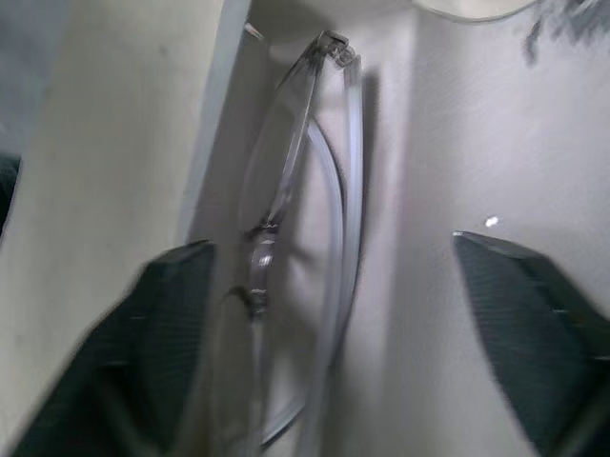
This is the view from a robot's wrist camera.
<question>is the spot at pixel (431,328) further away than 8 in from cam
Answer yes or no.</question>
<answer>No.</answer>
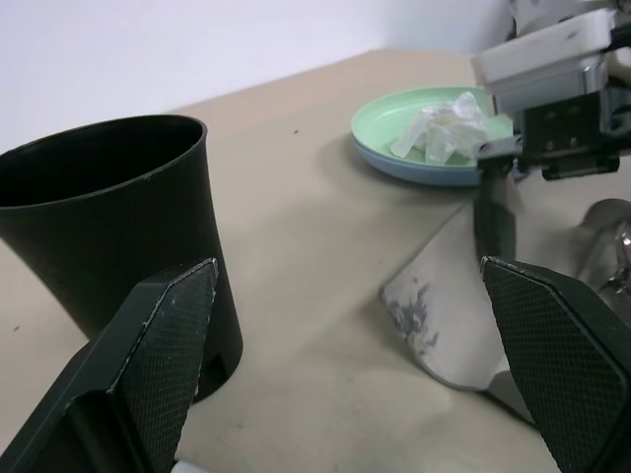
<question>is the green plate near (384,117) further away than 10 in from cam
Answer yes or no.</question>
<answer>Yes.</answer>
